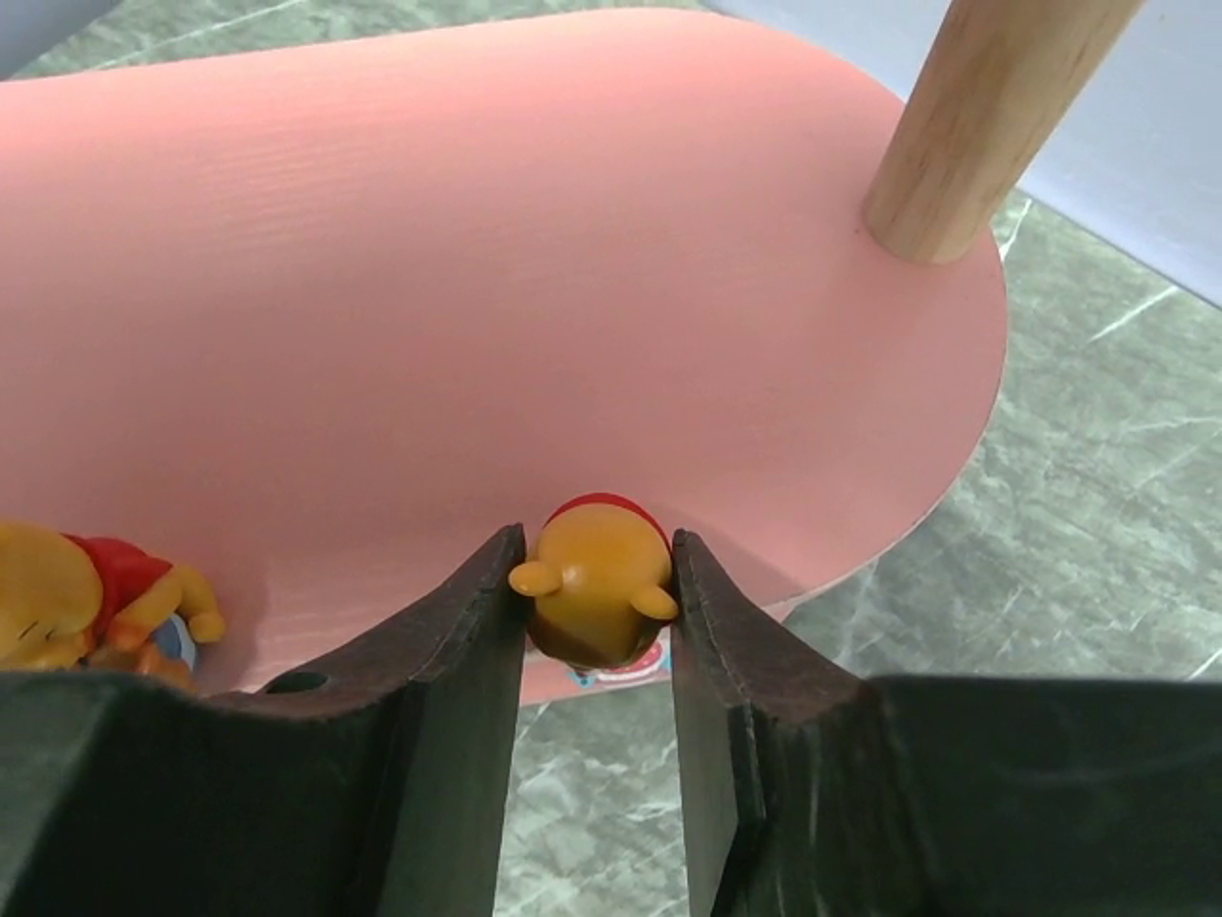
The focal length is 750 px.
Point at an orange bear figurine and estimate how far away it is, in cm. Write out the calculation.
Location: (596, 572)
Opposite edges: (540, 651), (654, 519)
Span in the image = √((654 - 540)² + (651 - 519)²) = 174 px
Actual span ≈ 2.9 cm
Distance = focal length · actual span / span in the image = 750 · 2.9 / 174 = 12.5 cm
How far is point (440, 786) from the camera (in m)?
0.063
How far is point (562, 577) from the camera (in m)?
0.119
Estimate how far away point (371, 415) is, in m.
0.172
